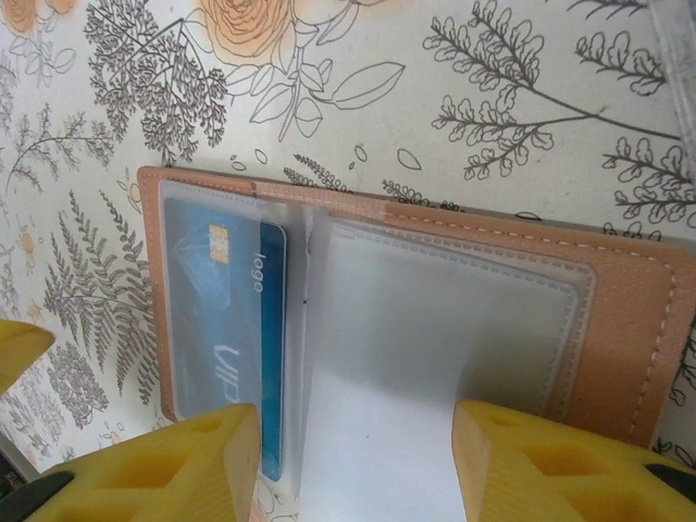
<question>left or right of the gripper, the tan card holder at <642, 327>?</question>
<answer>right</answer>
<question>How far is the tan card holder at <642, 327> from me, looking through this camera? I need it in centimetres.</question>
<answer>approx. 7.6 cm</answer>
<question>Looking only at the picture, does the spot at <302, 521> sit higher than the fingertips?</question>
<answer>no</answer>
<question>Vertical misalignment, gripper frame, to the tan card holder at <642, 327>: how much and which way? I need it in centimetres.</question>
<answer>2.9 cm up</answer>
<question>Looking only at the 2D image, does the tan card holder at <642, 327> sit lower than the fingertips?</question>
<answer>no</answer>
